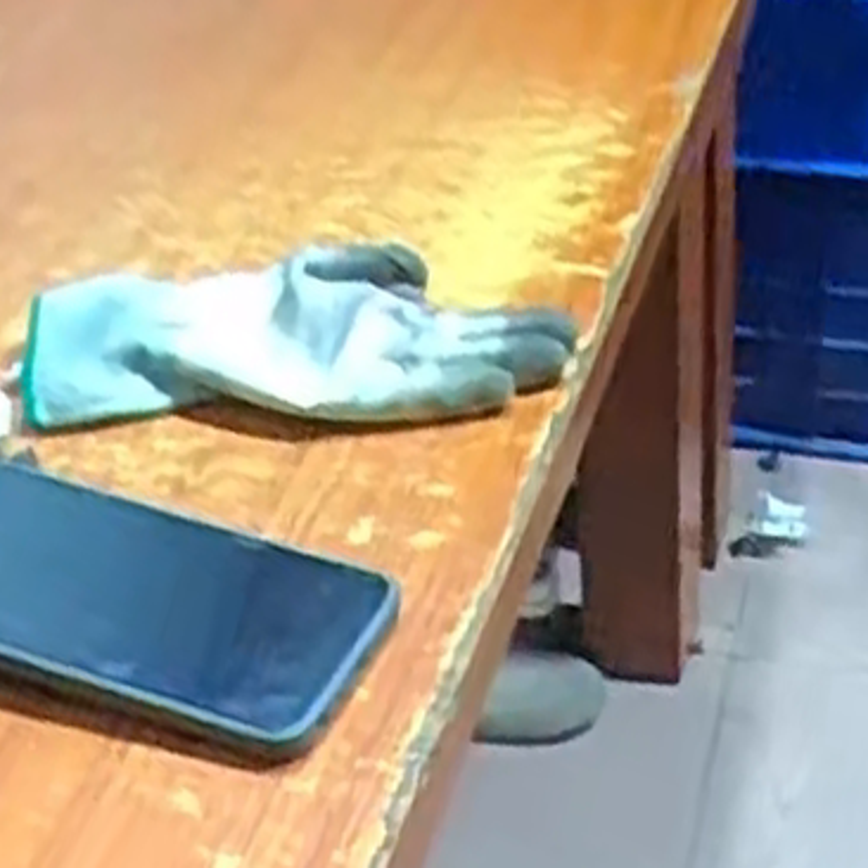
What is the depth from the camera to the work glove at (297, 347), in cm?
61.9
